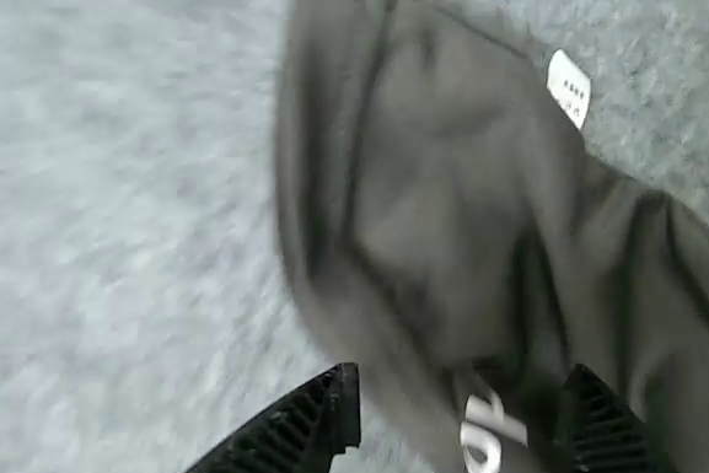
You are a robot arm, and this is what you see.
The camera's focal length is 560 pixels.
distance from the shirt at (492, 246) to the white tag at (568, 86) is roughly 42mm
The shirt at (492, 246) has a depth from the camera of 139mm.
